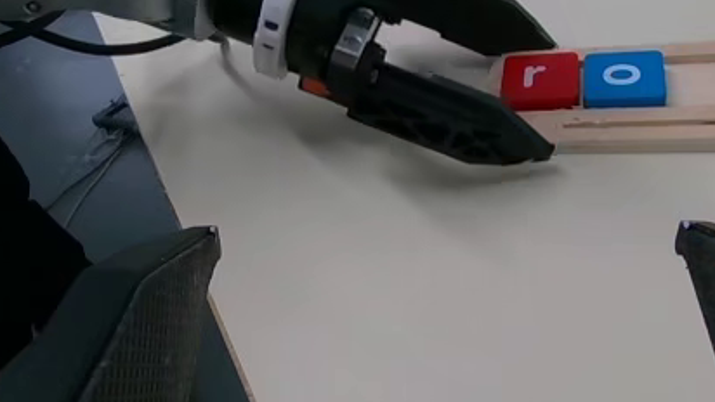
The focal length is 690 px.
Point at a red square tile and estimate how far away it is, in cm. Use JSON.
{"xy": [538, 80], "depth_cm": 29.9}
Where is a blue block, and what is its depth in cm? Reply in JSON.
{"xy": [620, 78], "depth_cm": 28.8}
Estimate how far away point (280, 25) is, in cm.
26.3
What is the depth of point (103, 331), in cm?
6.7
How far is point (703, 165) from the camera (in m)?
0.256
